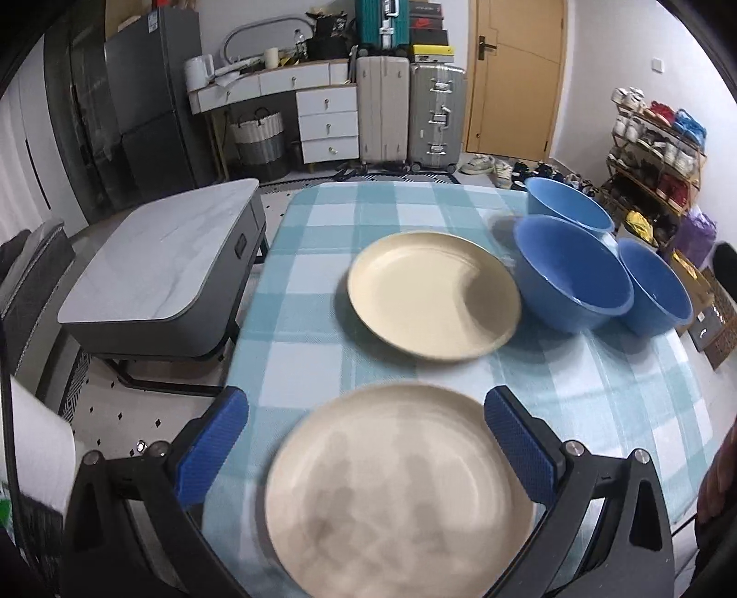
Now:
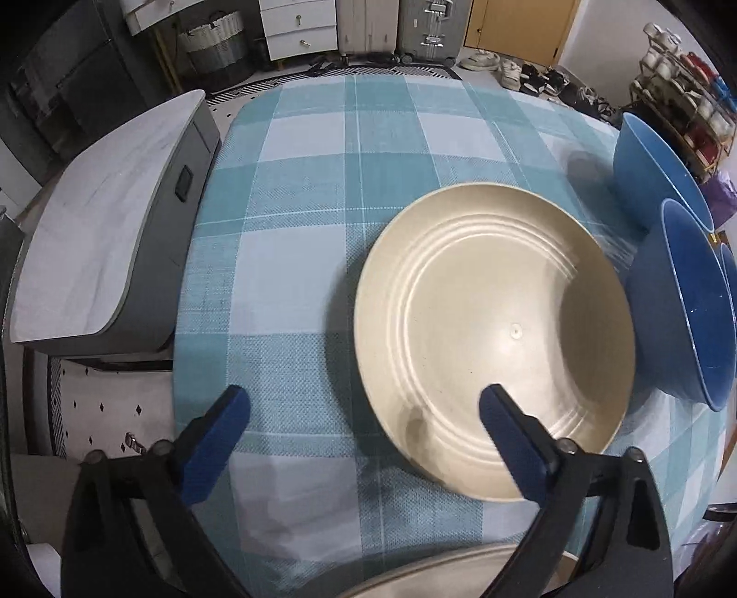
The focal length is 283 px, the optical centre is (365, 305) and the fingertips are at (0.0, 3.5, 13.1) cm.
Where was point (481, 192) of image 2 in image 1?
[422, 236]
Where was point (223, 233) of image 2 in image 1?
[285, 255]
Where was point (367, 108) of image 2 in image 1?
[368, 201]
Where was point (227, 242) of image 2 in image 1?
[287, 258]
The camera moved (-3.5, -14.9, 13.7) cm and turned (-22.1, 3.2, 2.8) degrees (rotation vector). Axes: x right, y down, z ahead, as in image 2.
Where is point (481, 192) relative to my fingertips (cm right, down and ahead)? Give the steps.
In image 1: (422, 236)
Lens distortion: too large to triangulate
Depth ≈ 16.6 cm
Right of the camera ≈ 7.6 cm
Down from the camera ≈ -7.5 cm
From the fingertips = (right, down, depth) - fingertips = (7.6, -7.5, 16.6) - (0.0, 3.5, 13.1) = (7.6, -11.0, 3.5) cm
Between the fingers? no
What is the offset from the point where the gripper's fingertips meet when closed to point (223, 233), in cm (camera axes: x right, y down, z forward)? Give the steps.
In image 1: (285, 255)
Lens distortion: large, but it has little effect on this depth
Without the rotation = (285, 255) rotated by (22.1, -3.2, -2.8) degrees = (247, 130)
Disparity in y = 130 - 233 = -103 px
Pixels from centre = 130 - 305 = -175 px
Depth = (focal length × move down - pixels from centre × move ahead) / disparity = (283 × (-14.9) - (-175) × 13.7) / (-103) = (-4216.7 - (-2397.5)) / (-103) = -1819.2 / (-103) = 17.7 cm
Right of the camera ≈ -10.0 cm
Down from the camera ≈ -5.0 cm
From the fingertips = (right, down, depth) - fingertips = (-10.0, -5.0, 17.7) - (0.0, 3.5, 13.1) = (-10.0, -8.5, 4.6) cm
Between the fingers? no
